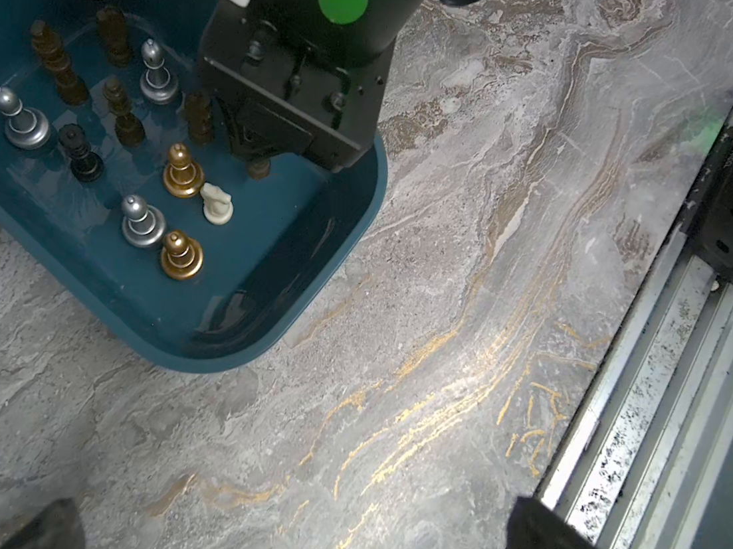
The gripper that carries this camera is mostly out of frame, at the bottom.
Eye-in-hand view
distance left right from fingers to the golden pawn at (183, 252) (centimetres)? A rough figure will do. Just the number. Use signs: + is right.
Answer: -7
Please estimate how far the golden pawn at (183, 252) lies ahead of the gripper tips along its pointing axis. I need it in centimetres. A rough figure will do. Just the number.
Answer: 16
